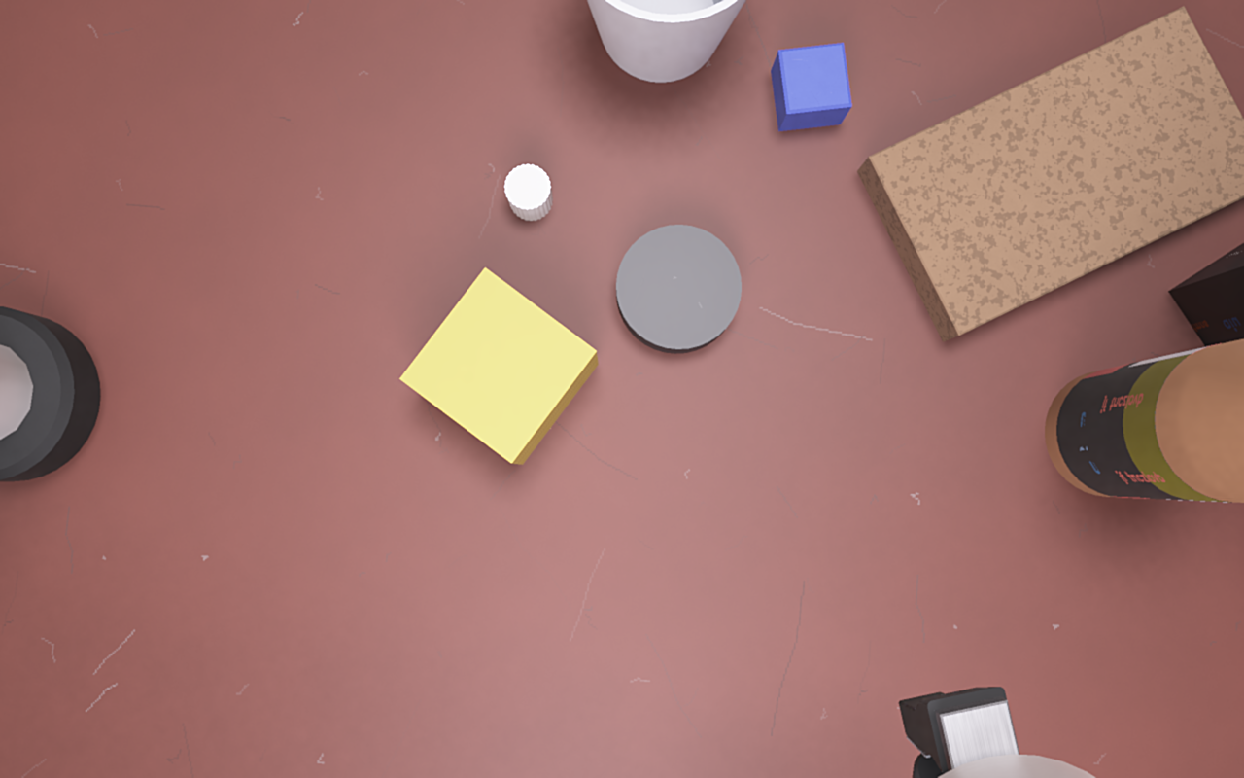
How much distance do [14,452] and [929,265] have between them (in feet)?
1.36

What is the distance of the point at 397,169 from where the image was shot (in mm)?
562

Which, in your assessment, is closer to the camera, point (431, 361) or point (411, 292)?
point (431, 361)

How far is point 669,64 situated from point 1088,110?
193mm

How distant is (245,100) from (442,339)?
17.1 centimetres

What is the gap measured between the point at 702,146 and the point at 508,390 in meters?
0.16

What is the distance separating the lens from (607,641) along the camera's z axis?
54.6cm

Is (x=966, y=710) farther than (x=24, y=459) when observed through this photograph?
No

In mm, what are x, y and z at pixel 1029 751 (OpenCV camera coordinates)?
(188, 167, 543)

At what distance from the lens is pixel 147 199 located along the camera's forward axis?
1.836ft

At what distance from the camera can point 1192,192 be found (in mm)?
535

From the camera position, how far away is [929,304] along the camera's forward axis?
21.64 inches

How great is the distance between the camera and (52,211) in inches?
22.01

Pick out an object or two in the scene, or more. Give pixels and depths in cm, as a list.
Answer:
- cube [811, 87]: 53.5 cm
- block [501, 368]: 49.5 cm

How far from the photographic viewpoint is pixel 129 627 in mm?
545

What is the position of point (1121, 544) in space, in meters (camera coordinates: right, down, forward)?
(0.234, 0.073, 0.550)

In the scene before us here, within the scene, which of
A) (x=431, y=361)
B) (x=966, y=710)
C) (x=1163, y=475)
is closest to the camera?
(x=966, y=710)

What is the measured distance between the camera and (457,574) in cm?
54.8
